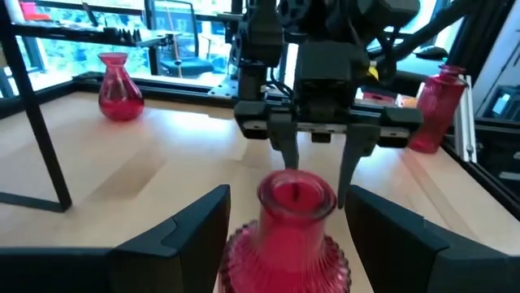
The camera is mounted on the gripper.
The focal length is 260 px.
How far must the end effector move forward until its tips are level with the red vase seen at 122,102, in inches? Number only.
12.7
lateral delta fingertips to the red vase seen at 122,102
(Unit: inches) Number only. Use signs: + is left.
9.3
